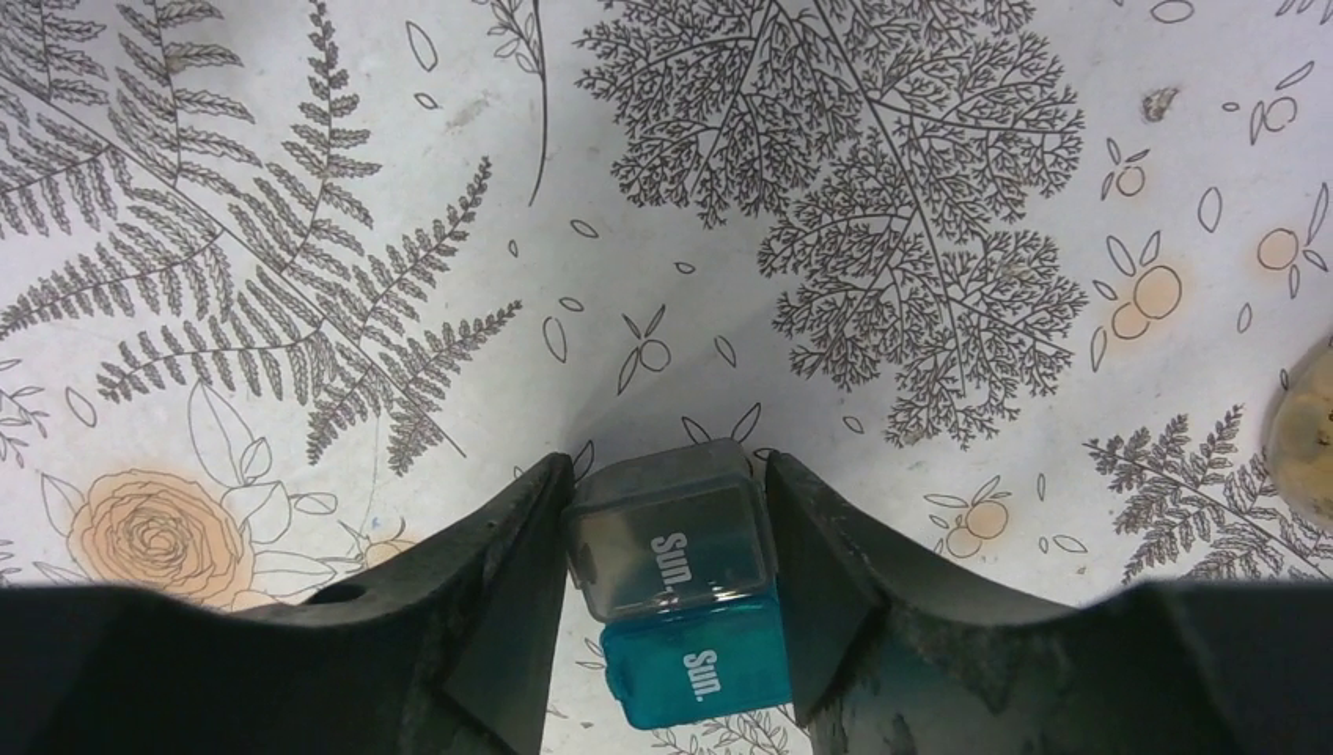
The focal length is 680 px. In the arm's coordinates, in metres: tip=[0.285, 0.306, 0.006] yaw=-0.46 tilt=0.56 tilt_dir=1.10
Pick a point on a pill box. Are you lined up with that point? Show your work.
Pill box: pixel (664, 522)
Where the gripper would land: (669, 468)
Error right in the image ≈ 0.000 m
Error up in the image ≈ -0.001 m
Image right, in the arm's axes = (cos(yaw), sin(yaw)) = (cos(-0.46), sin(-0.46)) = (0.896, -0.444)
Image up, in the arm's axes = (-sin(yaw), cos(yaw)) = (0.444, 0.896)
Move = error right · image right + error up · image up = 0.000 · (0.896, -0.444) + (-0.001) · (0.444, 0.896) = (0.000, -0.001) m
Goal = tip + move = (0.285, 0.306) + (0.000, -0.001) = (0.285, 0.305) m
Length of the move = √(0.000² + (-0.001)²) = 0.001 m
Lined up (within 0.02 m)? 0.001 < 0.02, so yes
